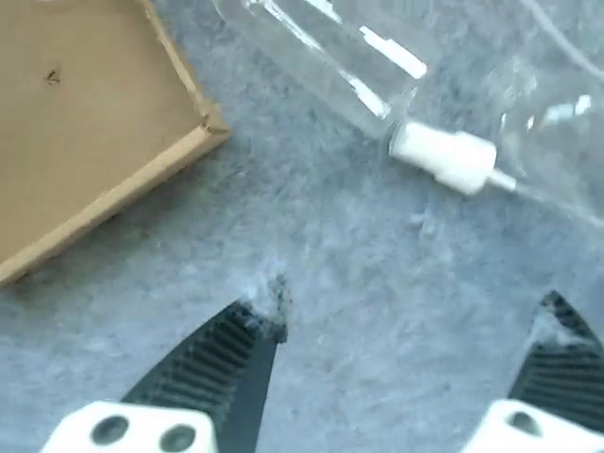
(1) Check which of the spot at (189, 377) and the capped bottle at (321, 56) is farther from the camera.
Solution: The capped bottle at (321, 56).
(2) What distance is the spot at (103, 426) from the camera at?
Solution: 0.076 m.
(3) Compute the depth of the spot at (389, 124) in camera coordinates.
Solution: 0.195 m.
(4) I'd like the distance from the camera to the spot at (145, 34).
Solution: 0.193 m.
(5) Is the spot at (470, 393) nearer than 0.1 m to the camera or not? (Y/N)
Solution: N.
